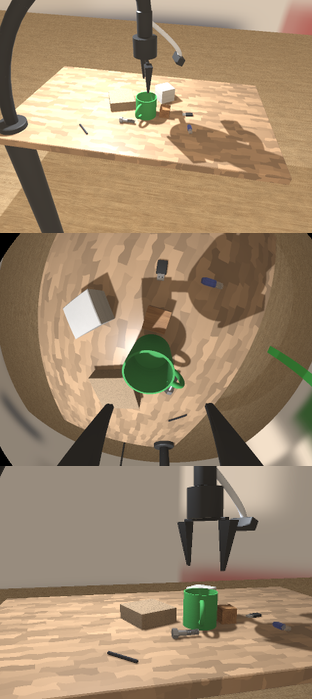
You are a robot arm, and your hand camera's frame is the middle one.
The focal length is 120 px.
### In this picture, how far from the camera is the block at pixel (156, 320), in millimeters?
170 mm

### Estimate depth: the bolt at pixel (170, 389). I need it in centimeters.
24.7 cm

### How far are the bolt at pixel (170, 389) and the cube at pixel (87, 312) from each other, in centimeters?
21.8 cm

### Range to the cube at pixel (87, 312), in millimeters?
144 mm

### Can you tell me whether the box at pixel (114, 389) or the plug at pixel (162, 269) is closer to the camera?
the plug

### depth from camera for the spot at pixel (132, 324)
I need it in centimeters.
21.0 cm

